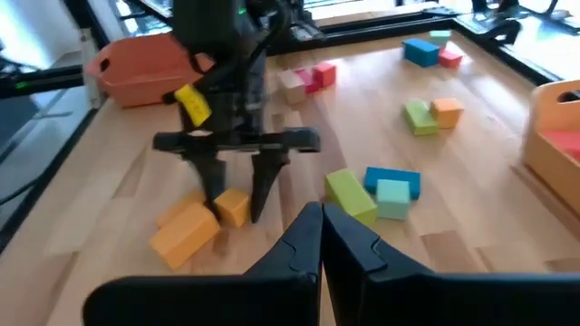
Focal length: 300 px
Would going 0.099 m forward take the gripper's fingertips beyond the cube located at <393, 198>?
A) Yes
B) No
B)
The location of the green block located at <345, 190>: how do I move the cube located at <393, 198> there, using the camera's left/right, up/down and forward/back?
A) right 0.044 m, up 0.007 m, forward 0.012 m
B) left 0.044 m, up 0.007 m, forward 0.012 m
B)
